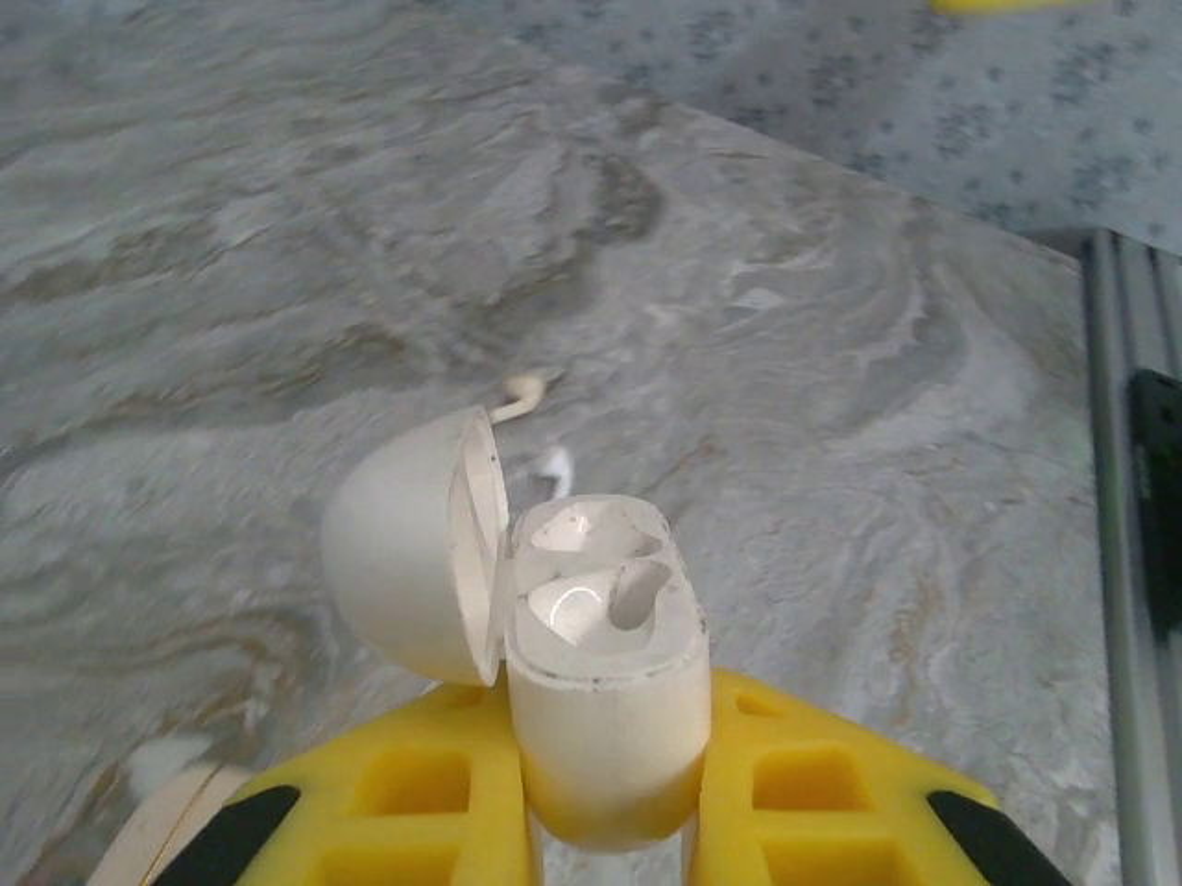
Operator: To grasp the lid @ (x=416, y=525), what opening width is needed?
(1) 0.019 m
(2) 0.035 m
(3) 0.066 m
Robot: 1
Operator: From where this photo was taken, how far away is the lid @ (x=416, y=525)?
(1) 0.133 m
(2) 0.272 m
(3) 0.065 m
Robot: 3
